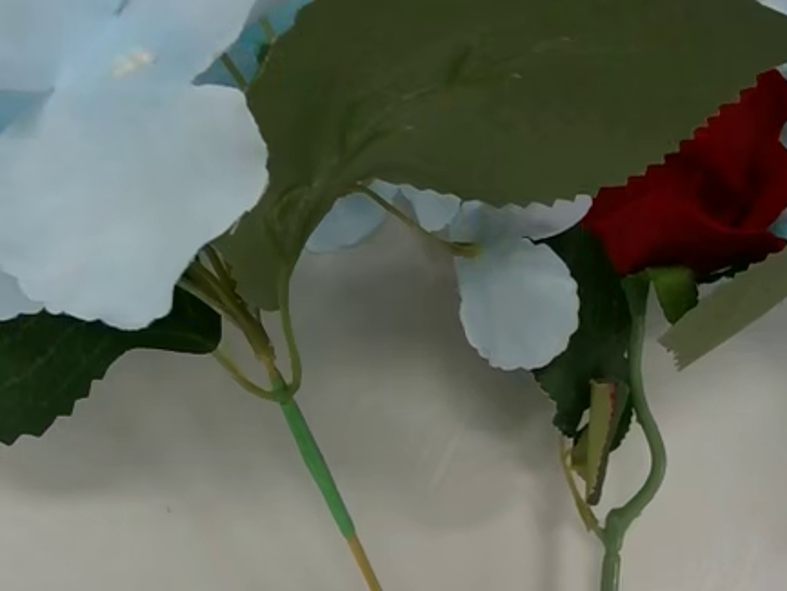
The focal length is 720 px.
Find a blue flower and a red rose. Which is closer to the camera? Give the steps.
Blue flower: at (109, 164), depth ≈ 9.3 cm
Red rose: at (726, 193), depth ≈ 17.3 cm
Compare the depths: 9.3 < 17.3
Closer: blue flower
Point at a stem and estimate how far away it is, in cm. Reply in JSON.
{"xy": [613, 537], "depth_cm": 22.9}
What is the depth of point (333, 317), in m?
0.21
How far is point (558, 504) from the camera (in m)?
0.24
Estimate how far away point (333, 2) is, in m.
0.09
